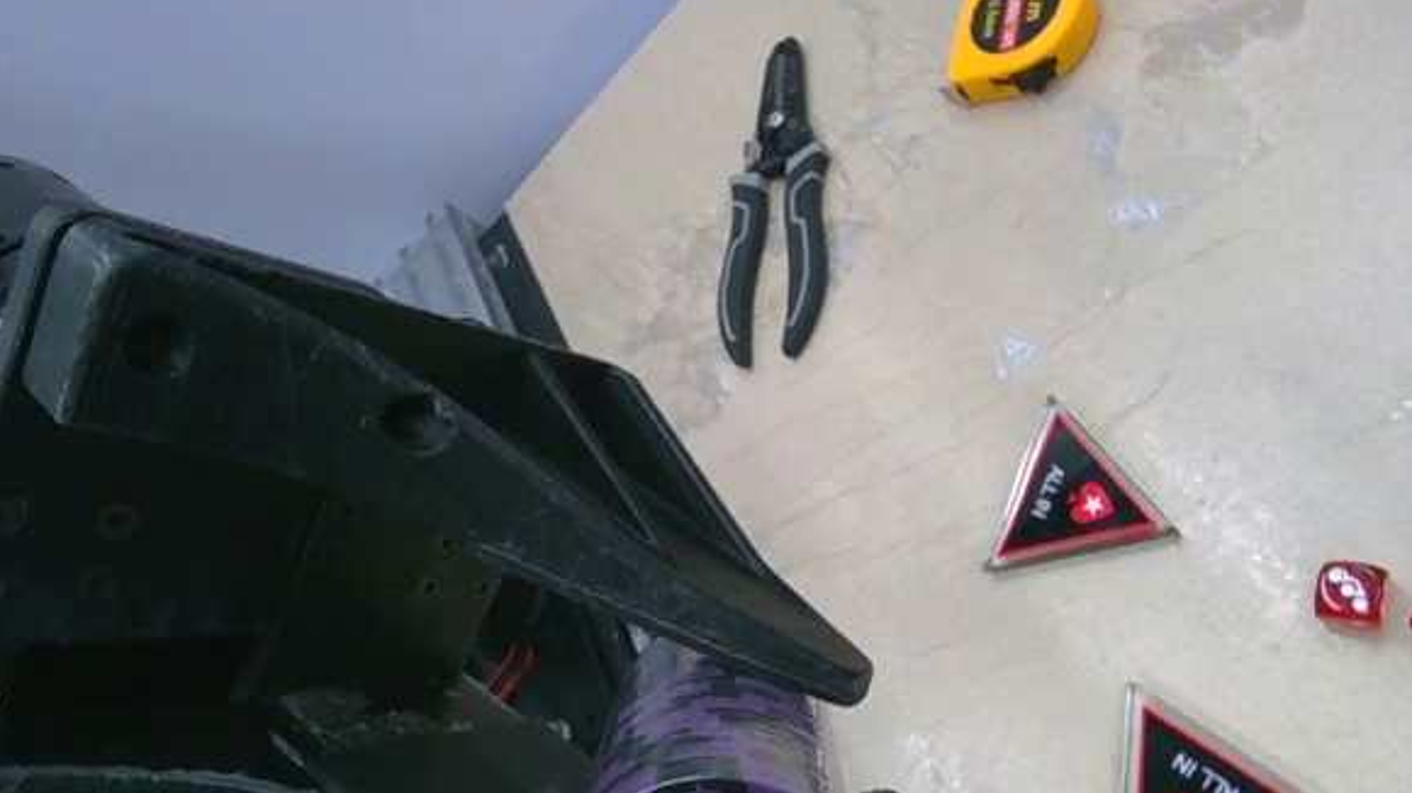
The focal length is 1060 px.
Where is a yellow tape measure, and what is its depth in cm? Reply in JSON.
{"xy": [1028, 15], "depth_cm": 43.0}
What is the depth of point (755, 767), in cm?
12.6
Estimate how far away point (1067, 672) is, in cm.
37.5
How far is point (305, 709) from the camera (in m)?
0.177
